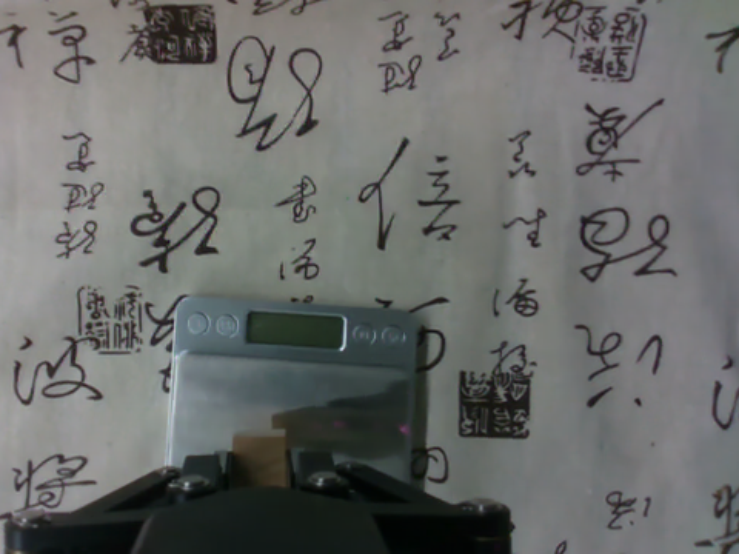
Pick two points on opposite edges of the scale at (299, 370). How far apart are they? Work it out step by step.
Physical span ≈ 10.3 cm
Edges: (172, 380), (415, 396)
Span in pixels = sqrt((415 - 172)^2 + (396 - 380)^2) = 244 px
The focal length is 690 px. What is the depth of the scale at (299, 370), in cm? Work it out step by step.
Distance = focal length * physical span / span in pixels = 690 * 10.3 / 244 = 29.1 cm
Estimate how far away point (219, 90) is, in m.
0.309
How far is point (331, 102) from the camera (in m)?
0.307
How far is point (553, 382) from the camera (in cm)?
30.1
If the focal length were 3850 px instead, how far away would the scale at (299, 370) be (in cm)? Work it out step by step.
Distance = focal length * physical span / span in pixels = 3850 * 10.3 / 244 = 162.5 cm
